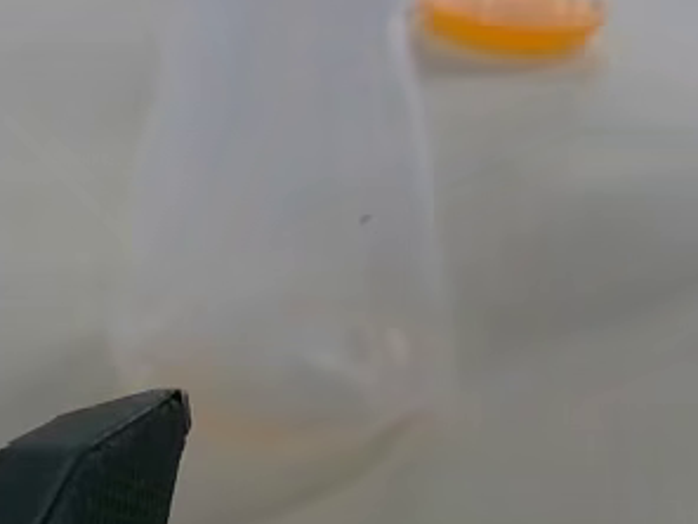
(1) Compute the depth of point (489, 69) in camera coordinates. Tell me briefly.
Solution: The depth of point (489, 69) is 44.4 cm.
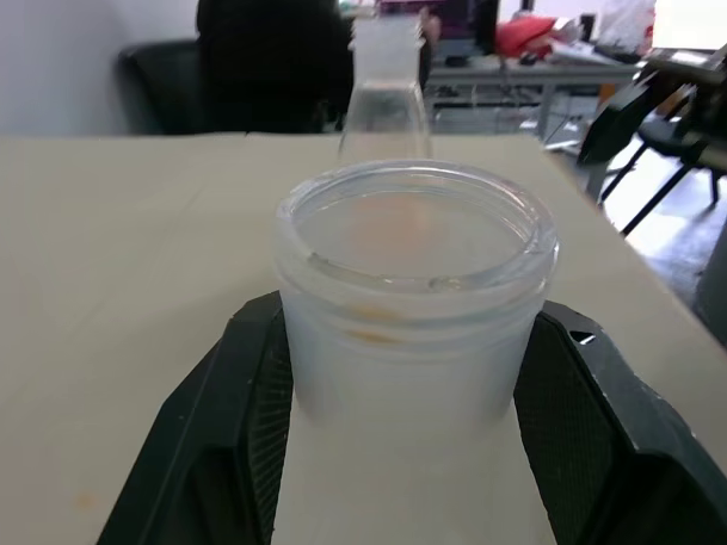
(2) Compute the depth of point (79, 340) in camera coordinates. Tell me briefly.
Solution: The depth of point (79, 340) is 28.5 cm.
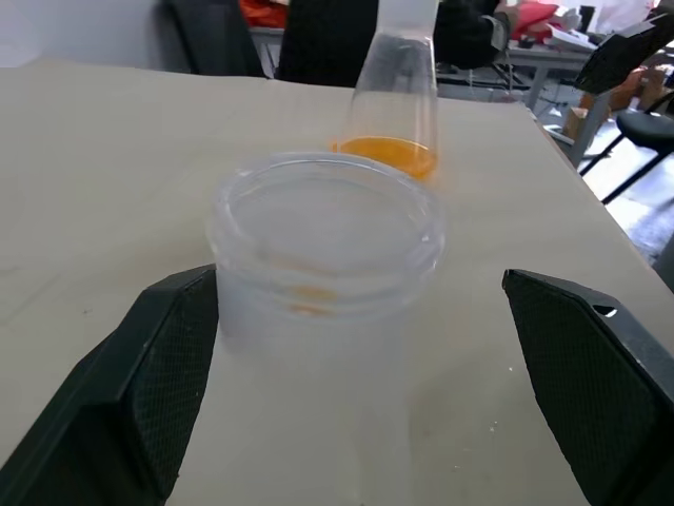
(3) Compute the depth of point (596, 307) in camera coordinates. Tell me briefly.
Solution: The depth of point (596, 307) is 7.3 cm.
